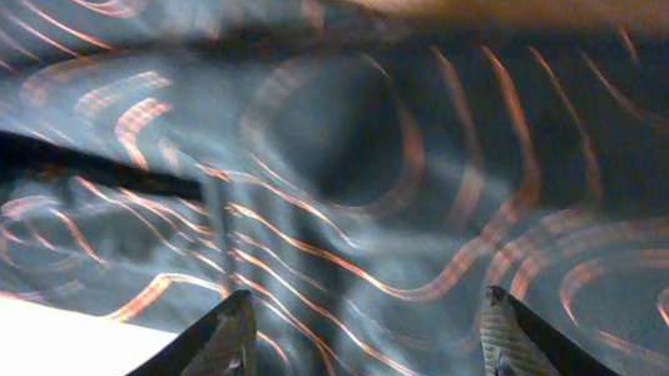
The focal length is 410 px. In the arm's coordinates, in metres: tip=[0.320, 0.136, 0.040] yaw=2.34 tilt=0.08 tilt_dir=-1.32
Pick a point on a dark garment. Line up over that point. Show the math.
Dark garment: pixel (239, 135)
Going straight down, the gripper lands at: (376, 214)
Error right in the picture ≈ -0.045 m
Error up in the picture ≈ 0.028 m
Picture right, in the arm's axes = (cos(yaw), sin(yaw)) = (cos(2.34), sin(2.34)) = (-0.696, 0.718)
Picture up, in the arm's axes = (-sin(yaw), cos(yaw)) = (-0.718, -0.696)
Move = error right × picture right + error up × picture up = -0.045 × (-0.696, 0.718) + 0.028 × (-0.718, -0.696) = (0.011, -0.052) m
New position = tip + move = (0.320, 0.136) + (0.011, -0.052) = (0.331, 0.084) m
Length of the move = √(0.011² + (-0.052)²) = 0.053 m
Lined up to begin with (within 0.02 m)? 0.053 ≥ 0.02, so no
